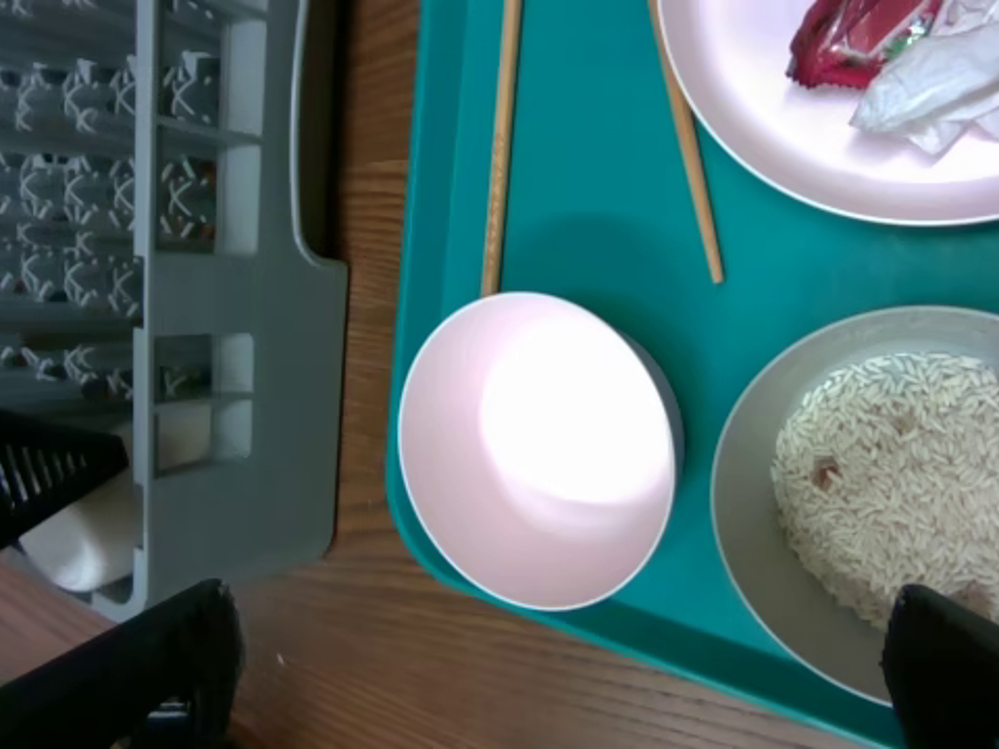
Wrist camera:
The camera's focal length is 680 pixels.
The red wrapper at (854, 34) is fixed in place; which horizontal direction should the chopstick at (683, 121) be shifted to reach it?
right
Toward the red wrapper at (854, 34): must the white bowl at (540, 425) shift left or right in the frame?
right
To get the chopstick at (683, 121) to the white bowl at (540, 425), which way does it have to go in the frame: down or up?
down
On screen, relative to the red wrapper at (854, 34), is the white bowl at (540, 425) up or down?
down
